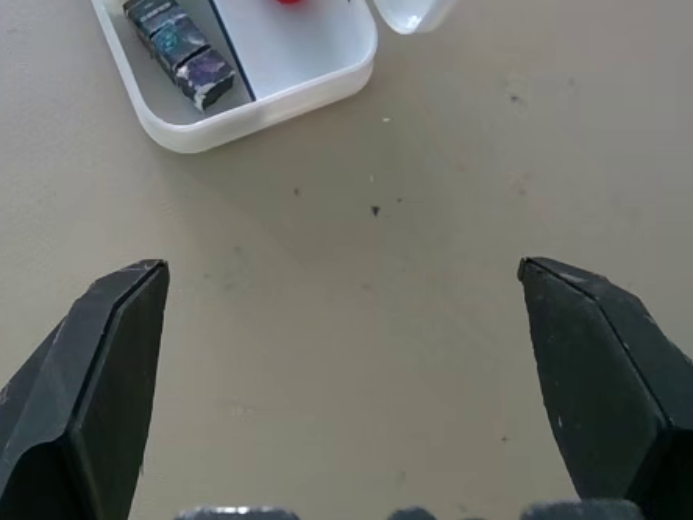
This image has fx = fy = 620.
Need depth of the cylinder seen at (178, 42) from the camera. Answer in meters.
0.204 m

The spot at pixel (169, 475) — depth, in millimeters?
185 mm

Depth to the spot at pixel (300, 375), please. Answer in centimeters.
19.6 cm

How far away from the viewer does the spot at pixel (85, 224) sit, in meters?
0.200 m

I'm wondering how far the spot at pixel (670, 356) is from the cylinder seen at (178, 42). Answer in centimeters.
17.7 cm

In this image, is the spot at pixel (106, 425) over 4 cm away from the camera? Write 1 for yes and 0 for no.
1

